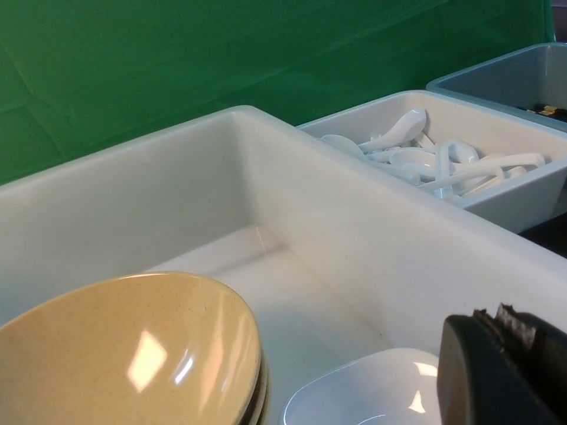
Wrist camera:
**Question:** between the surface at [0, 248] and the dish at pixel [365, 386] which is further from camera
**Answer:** the surface at [0, 248]

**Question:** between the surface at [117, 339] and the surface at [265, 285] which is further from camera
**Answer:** the surface at [265, 285]

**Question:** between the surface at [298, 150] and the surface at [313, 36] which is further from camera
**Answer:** the surface at [313, 36]

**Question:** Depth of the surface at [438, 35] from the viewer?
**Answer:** ~71.7 cm

